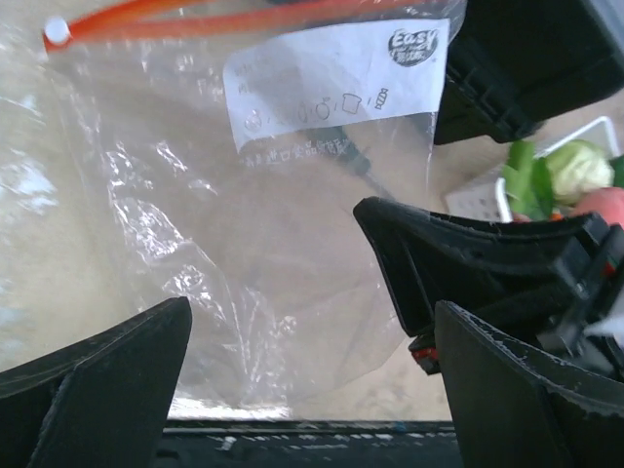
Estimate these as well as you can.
Question: closest to cam between point (536, 287) and point (85, 115)?
(a) point (536, 287) (b) point (85, 115)
Answer: a

Question: What distance separates point (182, 89) from the camera?
(a) 0.484m (b) 0.337m
Answer: b

Question: What's the depth to point (557, 445)?
(a) 0.223m (b) 0.409m (c) 0.066m (d) 0.121m
Answer: c

Question: How much distance lies between point (536, 287) and point (376, 284), point to point?
(a) 0.259m (b) 0.376m (c) 0.178m (d) 0.547m
Answer: a

